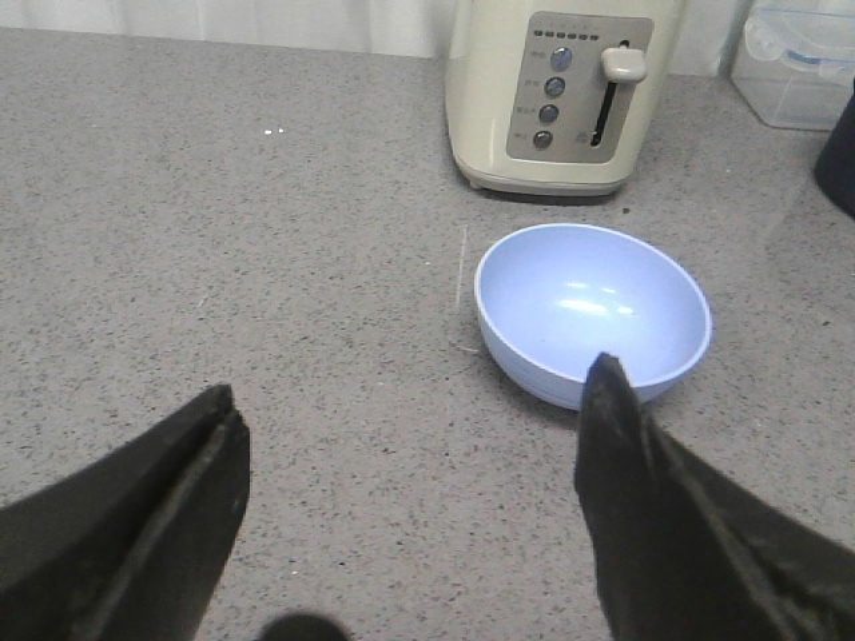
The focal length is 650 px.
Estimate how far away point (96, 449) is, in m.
0.343
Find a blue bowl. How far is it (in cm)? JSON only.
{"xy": [592, 310], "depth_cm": 42.9}
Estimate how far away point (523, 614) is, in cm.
29.6
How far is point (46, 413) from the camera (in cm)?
35.6
